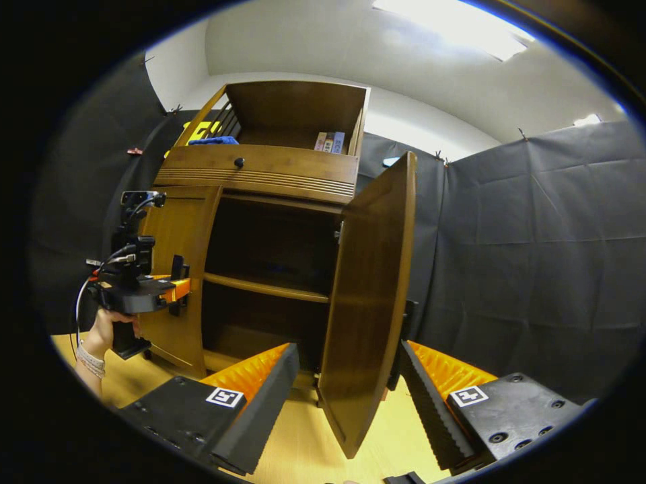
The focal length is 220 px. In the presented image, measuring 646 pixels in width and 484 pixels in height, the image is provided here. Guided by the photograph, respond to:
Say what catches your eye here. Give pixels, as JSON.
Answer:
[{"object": "wooden table", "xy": [293, 457]}]

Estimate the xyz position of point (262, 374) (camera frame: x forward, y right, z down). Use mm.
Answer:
(99, -38, 86)

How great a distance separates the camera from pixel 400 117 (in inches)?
60.81

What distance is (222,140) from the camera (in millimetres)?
553

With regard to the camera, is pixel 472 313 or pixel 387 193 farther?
pixel 472 313

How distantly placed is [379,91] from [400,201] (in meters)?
2.25

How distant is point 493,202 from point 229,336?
136.7cm

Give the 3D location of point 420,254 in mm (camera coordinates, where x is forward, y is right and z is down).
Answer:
(1141, 556, 80)

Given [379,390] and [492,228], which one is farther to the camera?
[492,228]

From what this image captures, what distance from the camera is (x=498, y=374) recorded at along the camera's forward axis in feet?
1.64

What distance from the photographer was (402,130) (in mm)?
1466

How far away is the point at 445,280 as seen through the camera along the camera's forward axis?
1.02 m

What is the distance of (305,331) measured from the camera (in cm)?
81.7

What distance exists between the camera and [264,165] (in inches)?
19.86

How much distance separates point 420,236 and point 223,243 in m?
1.03

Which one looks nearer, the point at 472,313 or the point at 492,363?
the point at 492,363

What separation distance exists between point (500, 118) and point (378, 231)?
269.7 cm

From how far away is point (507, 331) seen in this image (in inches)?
22.32
